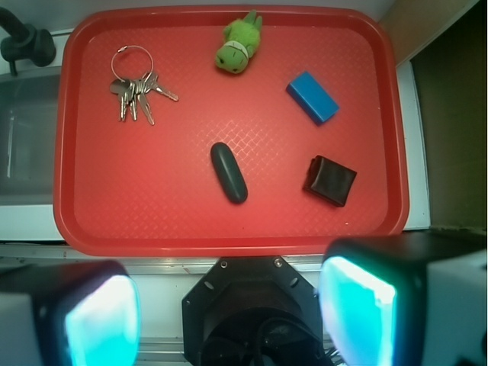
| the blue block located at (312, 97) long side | 6 cm |
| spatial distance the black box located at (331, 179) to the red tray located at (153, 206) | 19 cm |
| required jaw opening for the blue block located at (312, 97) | 3 cm |
